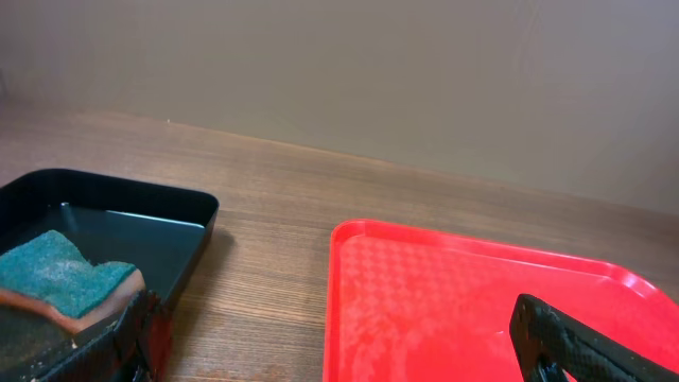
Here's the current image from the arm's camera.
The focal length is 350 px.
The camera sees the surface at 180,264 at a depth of 12.5 inches.
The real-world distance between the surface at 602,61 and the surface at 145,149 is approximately 27.9 inches.
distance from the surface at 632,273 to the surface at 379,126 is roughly 16.0 inches
